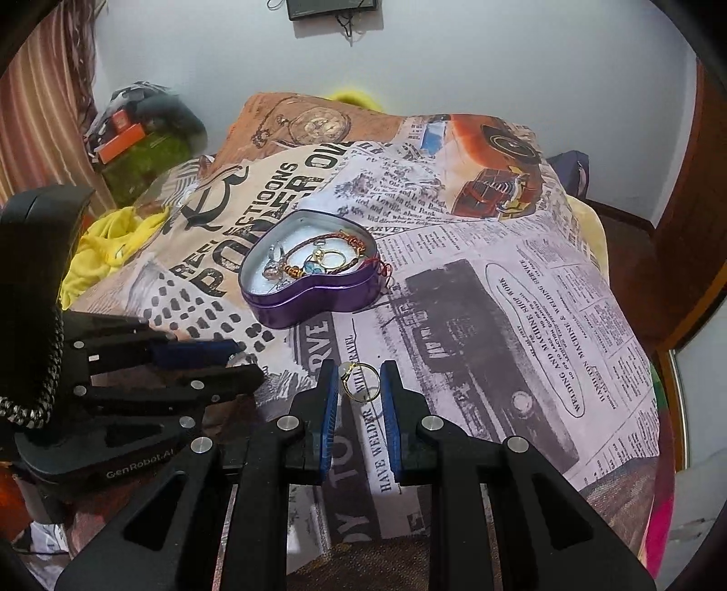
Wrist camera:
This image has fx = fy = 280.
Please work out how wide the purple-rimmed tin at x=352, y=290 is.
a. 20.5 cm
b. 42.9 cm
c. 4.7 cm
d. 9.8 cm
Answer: d
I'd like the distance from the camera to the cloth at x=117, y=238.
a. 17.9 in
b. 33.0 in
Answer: a
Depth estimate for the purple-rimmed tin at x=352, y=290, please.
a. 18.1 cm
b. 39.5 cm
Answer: a
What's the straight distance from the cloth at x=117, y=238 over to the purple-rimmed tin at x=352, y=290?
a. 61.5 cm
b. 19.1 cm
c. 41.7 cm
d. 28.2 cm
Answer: a
